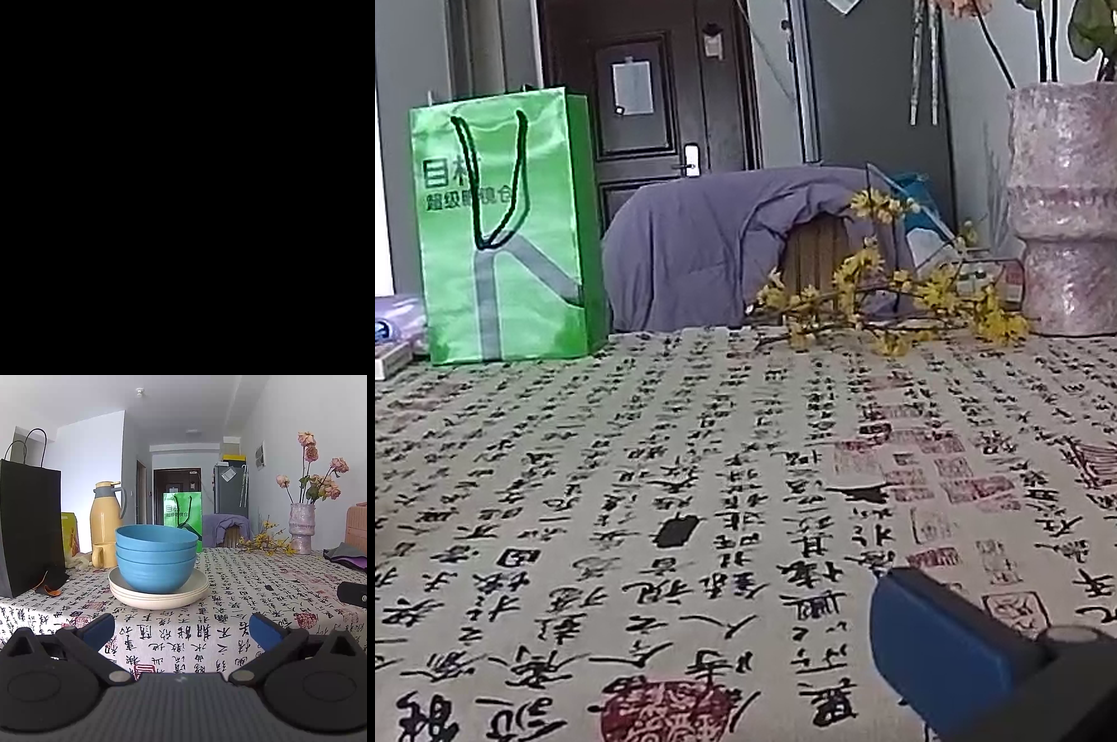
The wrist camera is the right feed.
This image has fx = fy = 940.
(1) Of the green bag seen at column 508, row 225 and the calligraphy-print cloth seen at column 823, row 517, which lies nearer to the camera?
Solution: calligraphy-print cloth
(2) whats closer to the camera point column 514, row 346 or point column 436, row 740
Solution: point column 436, row 740
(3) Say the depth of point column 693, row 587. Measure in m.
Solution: 0.375
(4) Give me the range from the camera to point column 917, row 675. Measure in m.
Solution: 0.116
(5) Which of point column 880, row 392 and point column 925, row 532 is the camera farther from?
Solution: point column 880, row 392
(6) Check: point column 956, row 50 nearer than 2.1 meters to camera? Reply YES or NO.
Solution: NO
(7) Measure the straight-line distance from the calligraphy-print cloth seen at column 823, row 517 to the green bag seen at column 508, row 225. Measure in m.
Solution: 0.578
